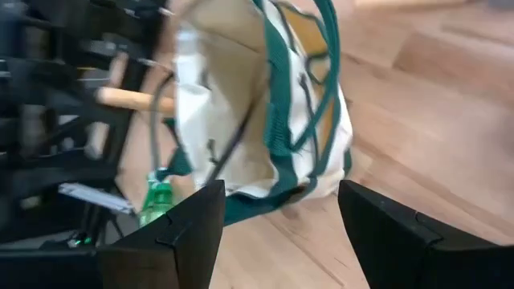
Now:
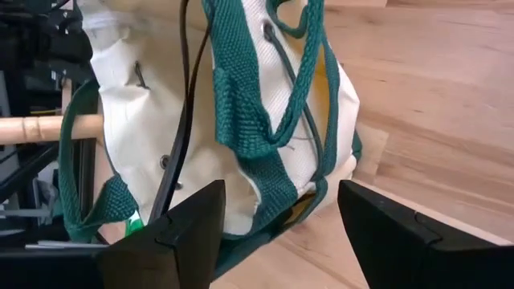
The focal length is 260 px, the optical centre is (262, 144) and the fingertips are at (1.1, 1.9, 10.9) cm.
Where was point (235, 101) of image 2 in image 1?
[274, 120]
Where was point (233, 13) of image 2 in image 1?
[284, 68]
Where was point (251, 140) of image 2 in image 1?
[279, 145]
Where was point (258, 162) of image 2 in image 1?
[280, 158]
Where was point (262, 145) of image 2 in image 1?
[284, 150]
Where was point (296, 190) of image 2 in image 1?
[297, 180]
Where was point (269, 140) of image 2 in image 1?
[289, 148]
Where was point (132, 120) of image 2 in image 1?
[196, 110]
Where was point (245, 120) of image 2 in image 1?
[279, 133]
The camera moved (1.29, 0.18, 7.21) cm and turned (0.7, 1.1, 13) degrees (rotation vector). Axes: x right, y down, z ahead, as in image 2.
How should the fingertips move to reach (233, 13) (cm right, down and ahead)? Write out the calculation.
Match in image 1: (284, 68)
Lens distortion: small
Corrected for the turn = (284, 68) rotated by (-0.7, -1.1, -13) degrees = (262, 69)
Parallax in y = 69 − 13 = 56 px
Pixels from centre = 69 − 144 = -75 px
Depth = (focal length × move down − pixels from centre × move ahead) / parallax = (260 × 0.18 − (-75) × 7.21) / 56 = (46.8 − (-540.75)) / 56 = 587.55 / 56 = 10.5 cm
Right of the camera = (x − centre x) × depth / focal length = (233 − 262) × 10.5 / 260 = -1.2 cm
Down from the camera = (y − centre y) × depth / focal length = (13 − 144) × 10.5 / 260 = -5.3 cm
Offset = (right, down, depth) − fingertips = (-1.2, -5.3, 10.5) − (1.1, 1.9, 10.9) = (-2.3, -7.2, -0.4) cm
Between the fingers? no
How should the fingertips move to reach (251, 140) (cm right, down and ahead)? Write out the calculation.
Match in image 1: (279, 145)
Lens distortion: small
Corrected for the turn = (279, 145) rotated by (-0.7, -1.1, -13) degrees = (274, 145)
Parallax in x = 274 − 251 = 23 px
Pixels from centre = 274 − 262 = 12 px
Depth = (focal length × move right − pixels from centre × move ahead) / parallax = (260 × 1.29 − 12 × 7.21) / 23 = (335.4 − 86.52) / 23 = 248.88 / 23 = 10.8 cm
Right of the camera = (x − centre x) × depth / focal length = (251 − 262) × 10.8 / 260 = -0.5 cm
Down from the camera = (y − centre y) × depth / focal length = (140 − 144) × 10.8 / 260 = -0.2 cm
Offset = (right, down, depth) − fingertips = (-0.5, -0.2, 10.8) − (1.1, 1.9, 10.9) = (-1.6, -2.1, -0.1) cm
Between the fingers? no
